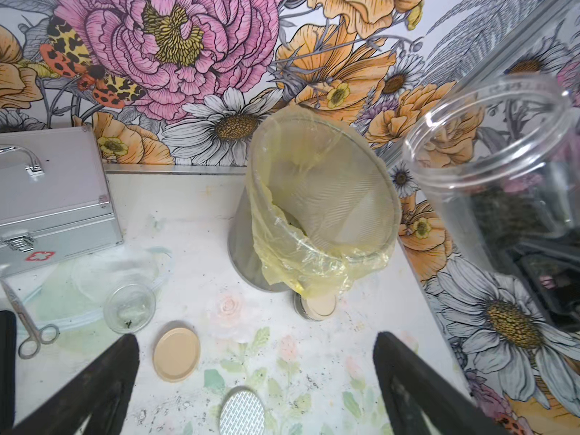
Suppose a robot must pull the tan lid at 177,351, not push it, so it lines up with the image centre. Which side of the tan lid should the gripper hold, right or left?
=> Right.
Would you be wrong to say the tan lid is in neither the centre nor the right of the picture?
=> No.
Gust hitting the metal case at 10,216 on its outward-facing side: would it move right or left in the photo?
=> Right.
